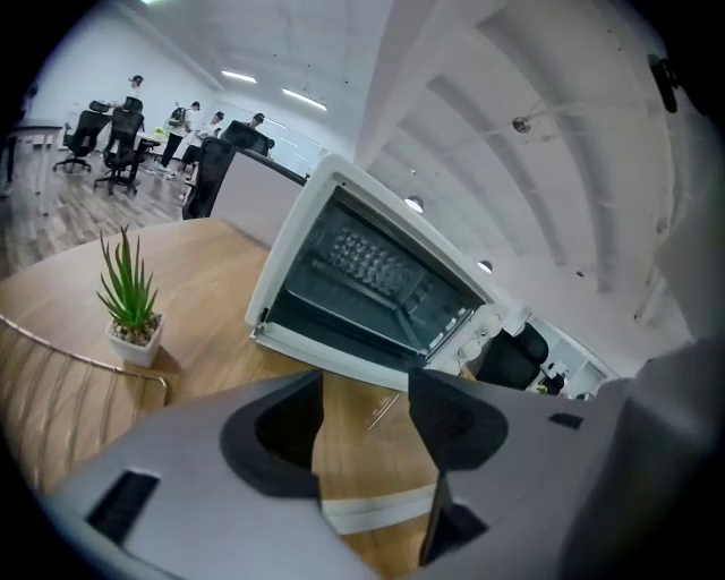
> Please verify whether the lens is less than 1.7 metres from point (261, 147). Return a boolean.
true
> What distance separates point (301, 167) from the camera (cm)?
376.4
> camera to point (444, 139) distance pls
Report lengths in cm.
262.3
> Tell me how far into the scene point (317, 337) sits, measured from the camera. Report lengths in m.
0.271
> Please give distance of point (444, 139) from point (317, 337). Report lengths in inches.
165.5
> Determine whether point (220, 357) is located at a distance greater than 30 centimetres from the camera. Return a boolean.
false
